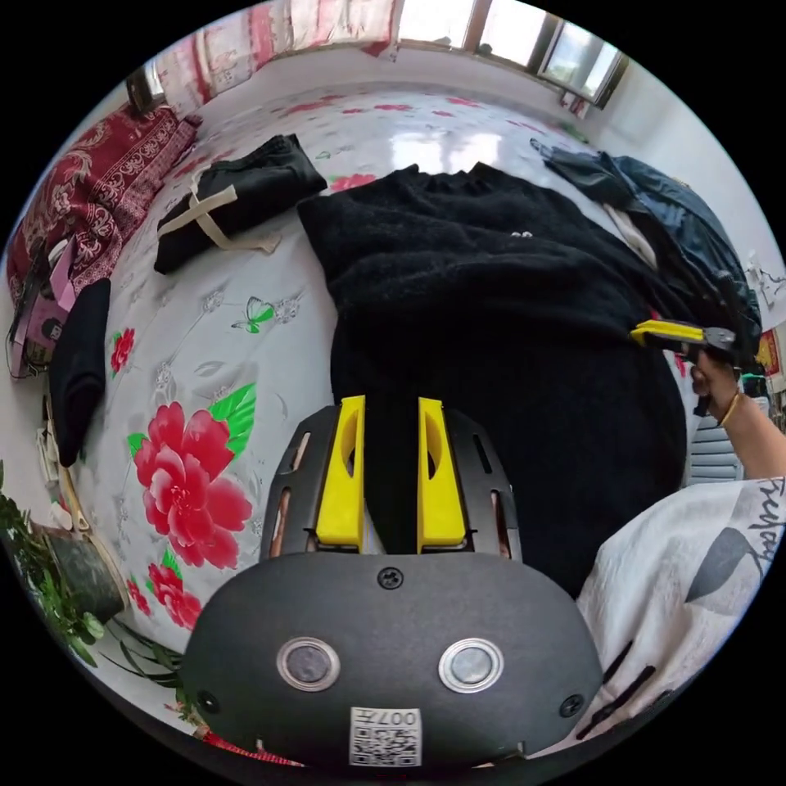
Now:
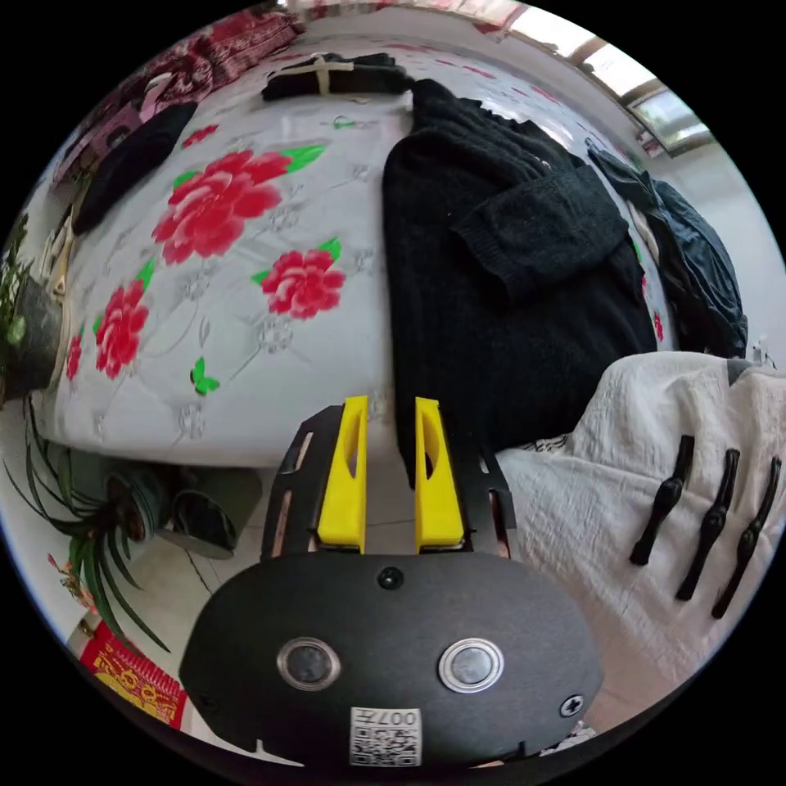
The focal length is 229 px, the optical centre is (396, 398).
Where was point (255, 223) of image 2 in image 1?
[244, 537]
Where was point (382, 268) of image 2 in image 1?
hidden
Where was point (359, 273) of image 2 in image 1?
hidden
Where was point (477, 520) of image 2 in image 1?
on the gripper
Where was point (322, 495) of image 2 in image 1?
on the gripper
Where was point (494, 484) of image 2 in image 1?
on the gripper
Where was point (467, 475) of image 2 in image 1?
on the gripper
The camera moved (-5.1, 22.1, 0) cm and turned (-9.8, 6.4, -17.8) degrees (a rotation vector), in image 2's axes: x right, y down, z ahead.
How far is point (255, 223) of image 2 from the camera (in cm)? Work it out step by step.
Match in image 1: (244, 537)
Lens distortion: too large to triangulate
Depth by eye ≈ 15.9 cm
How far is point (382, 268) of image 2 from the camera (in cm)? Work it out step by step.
Match in image 1: hidden, so can't triangulate
Depth by eye ≈ 18.5 cm
